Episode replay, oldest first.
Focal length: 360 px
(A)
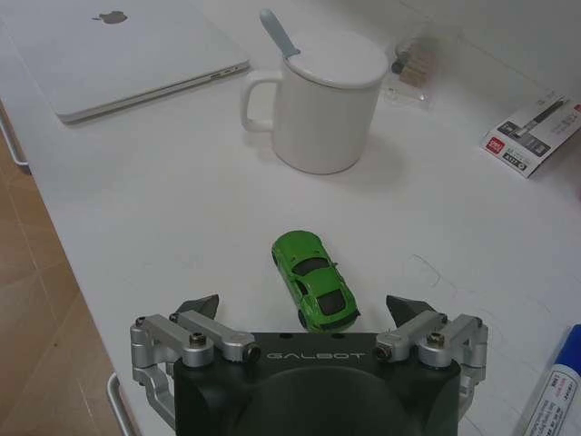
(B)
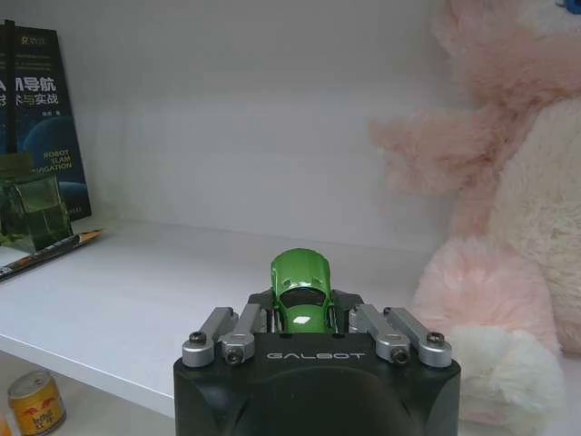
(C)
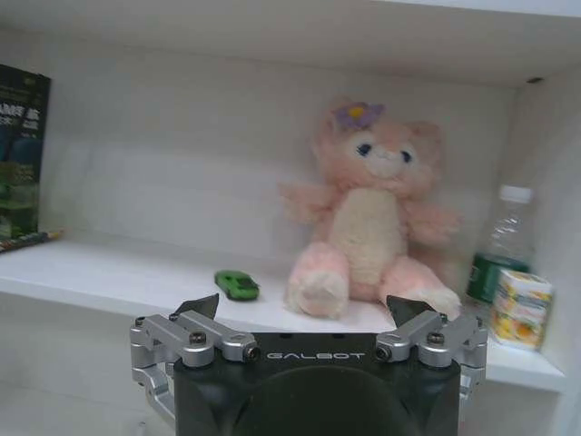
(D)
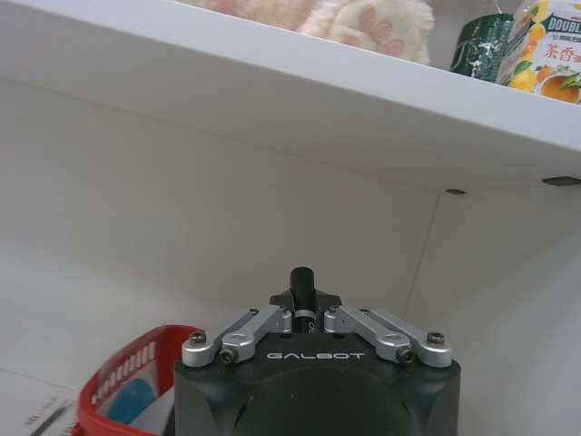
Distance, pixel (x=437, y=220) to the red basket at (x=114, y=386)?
33.9cm.
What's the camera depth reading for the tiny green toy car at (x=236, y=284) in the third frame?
43.1cm.
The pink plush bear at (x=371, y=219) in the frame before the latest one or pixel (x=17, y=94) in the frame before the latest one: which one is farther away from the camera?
Pixel (x=17, y=94) in the frame before the latest one.
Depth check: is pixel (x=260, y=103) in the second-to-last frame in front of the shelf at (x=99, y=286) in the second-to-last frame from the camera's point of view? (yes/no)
No.
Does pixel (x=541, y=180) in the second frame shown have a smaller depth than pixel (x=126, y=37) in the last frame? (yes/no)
No.
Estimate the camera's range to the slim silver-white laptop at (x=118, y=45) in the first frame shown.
40.2cm.
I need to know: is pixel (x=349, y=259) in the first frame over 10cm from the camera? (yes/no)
Yes.
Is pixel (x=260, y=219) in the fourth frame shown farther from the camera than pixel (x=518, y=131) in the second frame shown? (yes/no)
Yes.
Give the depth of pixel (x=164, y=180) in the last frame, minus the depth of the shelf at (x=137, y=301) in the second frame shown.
8.6cm.
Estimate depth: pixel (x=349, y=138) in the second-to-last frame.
49.3cm.
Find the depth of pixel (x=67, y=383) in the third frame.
70.4cm.
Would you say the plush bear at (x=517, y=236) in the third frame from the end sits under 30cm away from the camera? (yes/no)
Yes.
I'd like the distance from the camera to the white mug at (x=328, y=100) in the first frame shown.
27.0cm.
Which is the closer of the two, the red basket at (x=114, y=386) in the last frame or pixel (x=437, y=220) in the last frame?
The red basket at (x=114, y=386) in the last frame.
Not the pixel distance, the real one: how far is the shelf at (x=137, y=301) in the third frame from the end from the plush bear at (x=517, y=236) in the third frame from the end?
29.2cm.
